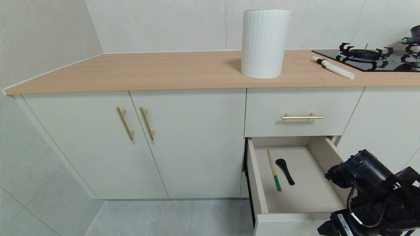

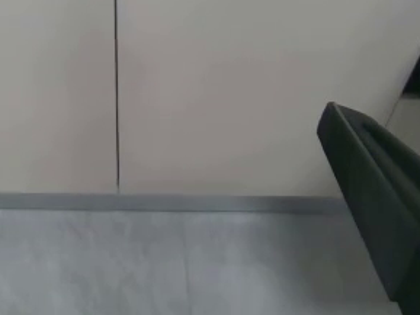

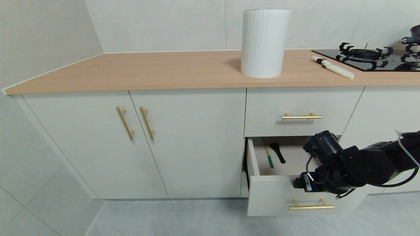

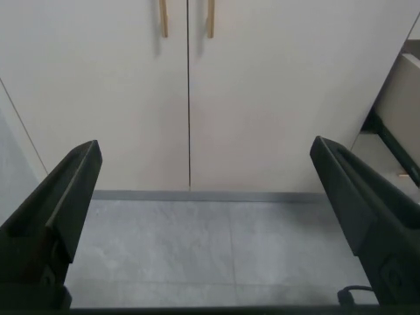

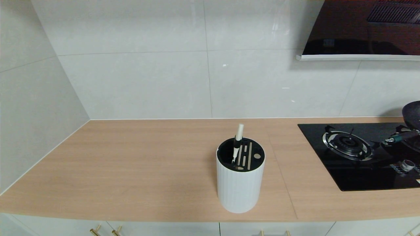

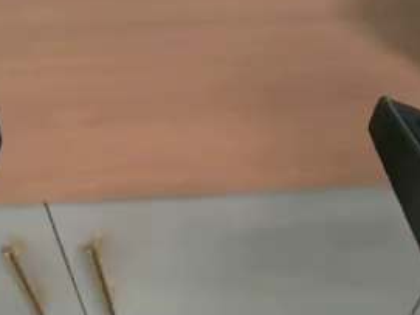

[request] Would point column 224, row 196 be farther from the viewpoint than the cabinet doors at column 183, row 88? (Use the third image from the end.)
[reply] yes
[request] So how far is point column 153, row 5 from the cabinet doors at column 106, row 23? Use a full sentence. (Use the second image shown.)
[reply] The 3D distance between point column 153, row 5 and the cabinet doors at column 106, row 23 comes to 59 millimetres.
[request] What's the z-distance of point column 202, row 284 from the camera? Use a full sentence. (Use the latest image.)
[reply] Point column 202, row 284 appears at a camera distance of 532 millimetres.
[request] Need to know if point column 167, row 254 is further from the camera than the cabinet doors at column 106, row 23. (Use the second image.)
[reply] yes
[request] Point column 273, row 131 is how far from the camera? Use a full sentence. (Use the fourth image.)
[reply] The scene depth at point column 273, row 131 is 659 millimetres.
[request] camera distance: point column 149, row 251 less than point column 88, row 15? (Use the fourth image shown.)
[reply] no
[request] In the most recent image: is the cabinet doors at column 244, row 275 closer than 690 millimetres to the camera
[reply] yes
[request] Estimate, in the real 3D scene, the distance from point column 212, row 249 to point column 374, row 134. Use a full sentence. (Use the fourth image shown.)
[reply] The straight-line distance between point column 212, row 249 and point column 374, row 134 is 492 millimetres.
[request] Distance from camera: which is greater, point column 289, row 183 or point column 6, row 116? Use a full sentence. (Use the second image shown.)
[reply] For point column 289, row 183 versus point column 6, row 116, the deeper object is point column 289, row 183.
